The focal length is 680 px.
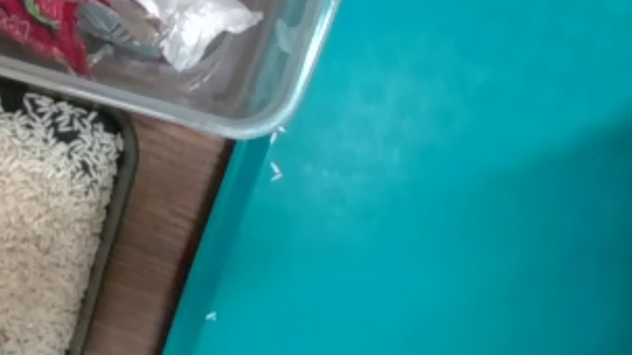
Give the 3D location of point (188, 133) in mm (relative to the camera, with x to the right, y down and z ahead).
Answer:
(-61, -20, 313)

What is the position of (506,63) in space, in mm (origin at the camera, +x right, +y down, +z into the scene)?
(89, -54, 340)

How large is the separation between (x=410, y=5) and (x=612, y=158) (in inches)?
5.03

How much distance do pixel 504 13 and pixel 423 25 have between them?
1.57 inches

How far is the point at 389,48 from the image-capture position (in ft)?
1.074

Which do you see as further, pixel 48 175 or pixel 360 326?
pixel 360 326

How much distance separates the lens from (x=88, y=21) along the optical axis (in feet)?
0.812

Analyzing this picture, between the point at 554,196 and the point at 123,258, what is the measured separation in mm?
213

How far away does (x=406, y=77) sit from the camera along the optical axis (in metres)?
0.330

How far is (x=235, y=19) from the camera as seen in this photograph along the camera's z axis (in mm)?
284

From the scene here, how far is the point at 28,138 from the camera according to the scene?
0.294 meters

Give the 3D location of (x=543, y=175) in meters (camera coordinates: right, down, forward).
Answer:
(0.110, -0.001, 0.349)

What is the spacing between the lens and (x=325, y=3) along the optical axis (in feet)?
0.707

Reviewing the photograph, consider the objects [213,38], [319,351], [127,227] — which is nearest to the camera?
[213,38]

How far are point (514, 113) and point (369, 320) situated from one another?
123 mm

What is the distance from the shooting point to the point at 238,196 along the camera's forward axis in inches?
12.43

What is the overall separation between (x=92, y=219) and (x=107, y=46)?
3.31 inches

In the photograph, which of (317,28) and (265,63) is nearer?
(317,28)

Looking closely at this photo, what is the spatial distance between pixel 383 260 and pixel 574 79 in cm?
12.8

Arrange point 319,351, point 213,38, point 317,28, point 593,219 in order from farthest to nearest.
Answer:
point 593,219 → point 319,351 → point 213,38 → point 317,28

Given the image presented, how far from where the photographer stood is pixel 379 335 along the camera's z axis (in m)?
0.340

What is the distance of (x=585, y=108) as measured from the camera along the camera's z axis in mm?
350

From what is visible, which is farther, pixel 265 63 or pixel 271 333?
pixel 271 333
